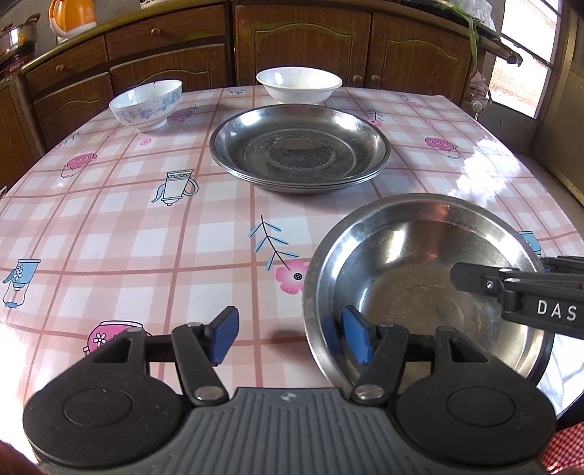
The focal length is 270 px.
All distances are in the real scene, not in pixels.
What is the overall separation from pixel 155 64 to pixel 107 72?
16.6cm

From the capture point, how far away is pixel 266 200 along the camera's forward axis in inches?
10.67

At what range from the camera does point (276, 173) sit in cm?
29.4

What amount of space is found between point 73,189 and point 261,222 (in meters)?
0.285

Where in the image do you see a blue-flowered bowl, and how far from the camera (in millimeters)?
(145, 104), 317 millimeters

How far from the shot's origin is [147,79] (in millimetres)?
609

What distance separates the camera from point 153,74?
0.603 metres

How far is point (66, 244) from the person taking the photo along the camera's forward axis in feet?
0.737

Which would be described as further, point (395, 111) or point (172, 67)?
point (172, 67)

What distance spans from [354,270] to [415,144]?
0.310m

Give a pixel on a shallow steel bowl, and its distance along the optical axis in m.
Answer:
[419,292], 0.174 m

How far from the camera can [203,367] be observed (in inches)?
2.77

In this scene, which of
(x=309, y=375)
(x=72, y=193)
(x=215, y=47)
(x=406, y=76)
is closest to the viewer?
(x=309, y=375)

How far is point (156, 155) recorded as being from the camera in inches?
13.07

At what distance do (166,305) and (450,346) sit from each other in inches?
7.52

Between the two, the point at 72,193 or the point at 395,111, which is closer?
the point at 72,193

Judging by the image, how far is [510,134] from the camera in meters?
1.440

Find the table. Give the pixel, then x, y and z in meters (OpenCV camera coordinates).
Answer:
(109,227), at (-0.194, -0.024, 0.245)

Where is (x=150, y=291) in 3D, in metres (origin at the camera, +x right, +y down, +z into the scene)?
(-0.115, 0.035, 0.201)

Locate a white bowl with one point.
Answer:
(299, 84)

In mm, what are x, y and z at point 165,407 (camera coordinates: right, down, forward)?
(-29, 37, 51)
